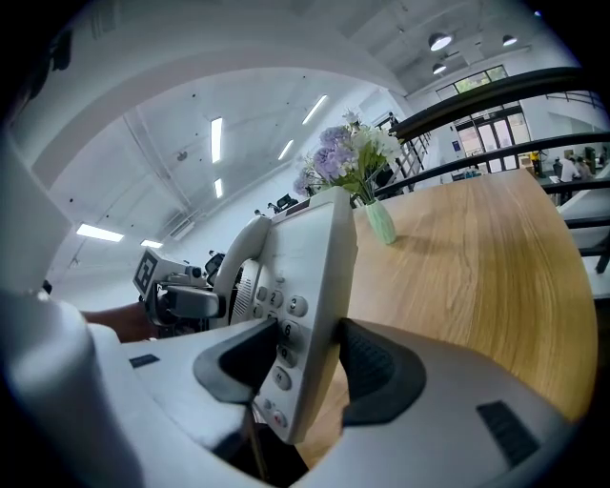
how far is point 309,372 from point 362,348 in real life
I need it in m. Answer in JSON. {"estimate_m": 0.039}
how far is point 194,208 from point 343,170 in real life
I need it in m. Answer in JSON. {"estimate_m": 5.611}
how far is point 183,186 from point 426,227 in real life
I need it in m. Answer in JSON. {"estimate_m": 4.736}
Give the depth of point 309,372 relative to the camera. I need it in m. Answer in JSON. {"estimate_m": 0.074}
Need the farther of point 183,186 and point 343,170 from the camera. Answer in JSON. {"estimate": "point 183,186"}
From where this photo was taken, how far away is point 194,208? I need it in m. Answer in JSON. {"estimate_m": 4.100}
